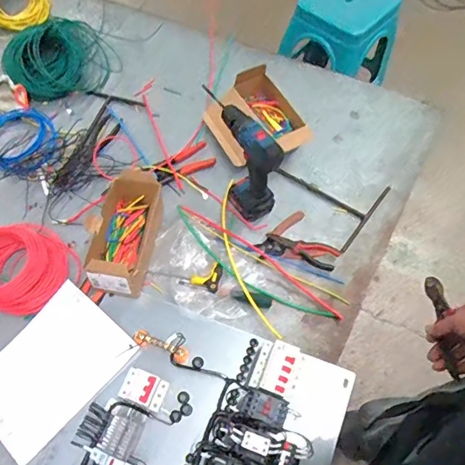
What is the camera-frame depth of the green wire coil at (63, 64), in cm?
109.7
